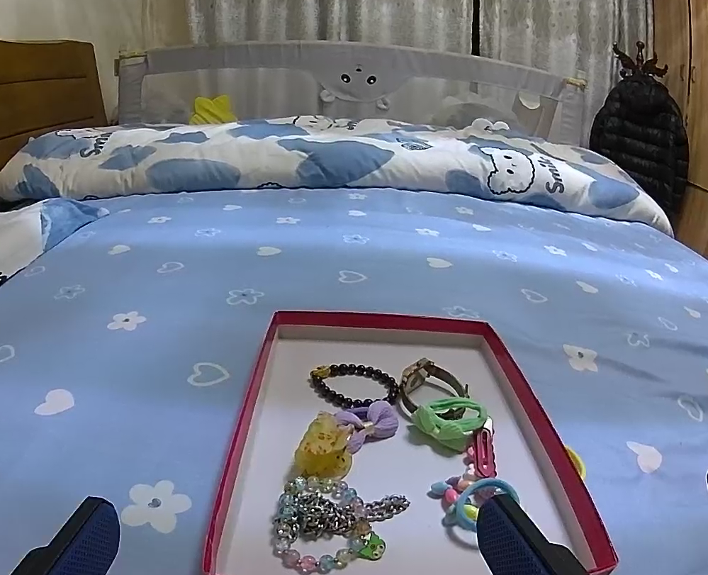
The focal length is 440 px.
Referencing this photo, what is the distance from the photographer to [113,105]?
154.7cm

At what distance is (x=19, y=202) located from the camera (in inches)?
34.62

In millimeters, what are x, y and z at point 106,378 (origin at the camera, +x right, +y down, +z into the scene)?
(-213, 73, 328)

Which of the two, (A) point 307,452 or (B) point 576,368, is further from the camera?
(B) point 576,368

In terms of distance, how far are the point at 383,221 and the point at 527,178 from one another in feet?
1.808

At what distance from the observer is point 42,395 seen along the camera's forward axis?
11.63 inches

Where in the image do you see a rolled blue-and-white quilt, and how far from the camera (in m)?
(327,162), 1.028 m

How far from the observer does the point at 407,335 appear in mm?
421

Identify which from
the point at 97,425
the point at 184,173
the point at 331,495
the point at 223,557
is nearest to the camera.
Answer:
the point at 223,557

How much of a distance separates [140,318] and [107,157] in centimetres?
78.5

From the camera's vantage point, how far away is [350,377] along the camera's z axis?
36.0 centimetres

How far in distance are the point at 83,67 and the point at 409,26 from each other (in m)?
1.565

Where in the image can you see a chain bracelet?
(327, 524)

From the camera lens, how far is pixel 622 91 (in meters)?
1.904

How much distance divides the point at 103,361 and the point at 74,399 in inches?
2.48

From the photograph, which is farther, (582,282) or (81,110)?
(81,110)

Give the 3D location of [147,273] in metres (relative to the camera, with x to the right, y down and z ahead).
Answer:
(-0.276, -0.027, 0.547)

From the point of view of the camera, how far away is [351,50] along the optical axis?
1.501m

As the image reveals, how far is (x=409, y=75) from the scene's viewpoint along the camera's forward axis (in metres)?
1.547

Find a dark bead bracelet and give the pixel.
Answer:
(354, 380)
